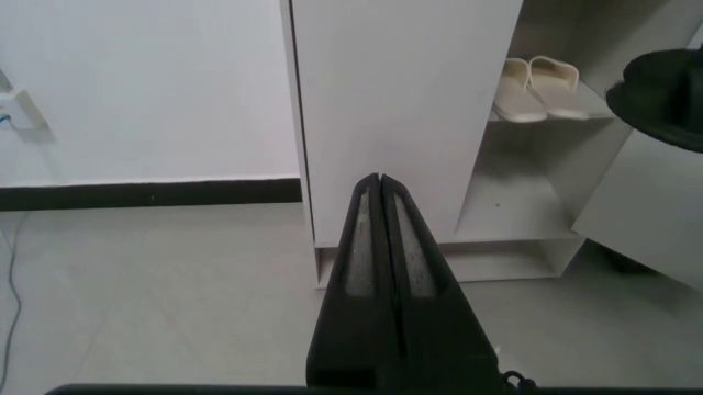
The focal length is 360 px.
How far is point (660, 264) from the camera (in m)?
0.574
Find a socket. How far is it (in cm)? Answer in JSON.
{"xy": [18, 108], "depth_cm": 68.1}
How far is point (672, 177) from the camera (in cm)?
50.1
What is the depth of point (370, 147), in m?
0.484
